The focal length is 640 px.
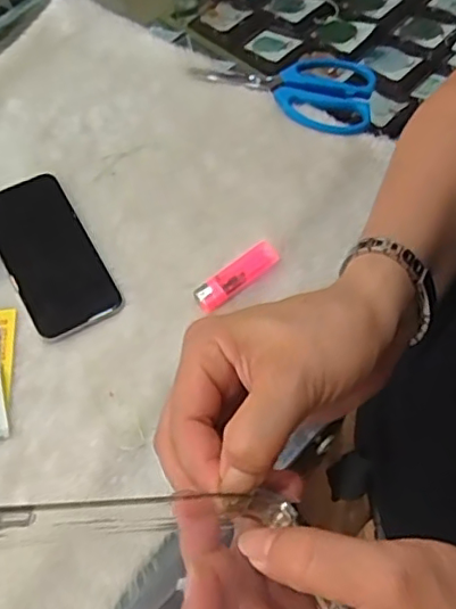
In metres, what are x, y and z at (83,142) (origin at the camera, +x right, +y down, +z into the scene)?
(-0.141, -0.157, 0.638)

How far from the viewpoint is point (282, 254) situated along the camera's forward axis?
570mm

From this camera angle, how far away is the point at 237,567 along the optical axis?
23.5cm

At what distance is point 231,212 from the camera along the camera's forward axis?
0.585 m

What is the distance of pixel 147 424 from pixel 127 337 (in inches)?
2.91

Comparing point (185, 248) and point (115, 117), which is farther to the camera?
point (115, 117)

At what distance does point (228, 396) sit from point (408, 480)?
6.27 inches

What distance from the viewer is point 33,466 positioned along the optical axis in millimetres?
499

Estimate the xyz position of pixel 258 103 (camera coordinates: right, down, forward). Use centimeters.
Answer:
(3.1, -19.9, 64.1)

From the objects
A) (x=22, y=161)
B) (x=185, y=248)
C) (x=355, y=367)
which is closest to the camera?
(x=355, y=367)

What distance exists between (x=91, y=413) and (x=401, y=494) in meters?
0.254

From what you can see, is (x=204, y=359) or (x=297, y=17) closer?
(x=204, y=359)

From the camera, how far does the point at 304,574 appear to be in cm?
21.0

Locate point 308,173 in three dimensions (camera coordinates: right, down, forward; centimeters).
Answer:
(7.7, -12.4, 61.0)

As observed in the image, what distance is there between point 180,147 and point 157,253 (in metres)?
0.119

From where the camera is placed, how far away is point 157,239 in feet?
1.907

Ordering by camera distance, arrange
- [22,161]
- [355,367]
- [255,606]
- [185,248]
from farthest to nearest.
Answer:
[22,161] > [185,248] > [355,367] > [255,606]

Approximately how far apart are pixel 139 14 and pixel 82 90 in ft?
1.317

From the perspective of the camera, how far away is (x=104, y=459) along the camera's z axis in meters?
0.502

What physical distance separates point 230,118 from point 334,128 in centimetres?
10.2

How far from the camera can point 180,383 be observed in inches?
10.64

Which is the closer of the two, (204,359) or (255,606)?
(255,606)

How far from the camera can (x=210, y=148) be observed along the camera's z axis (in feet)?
2.040
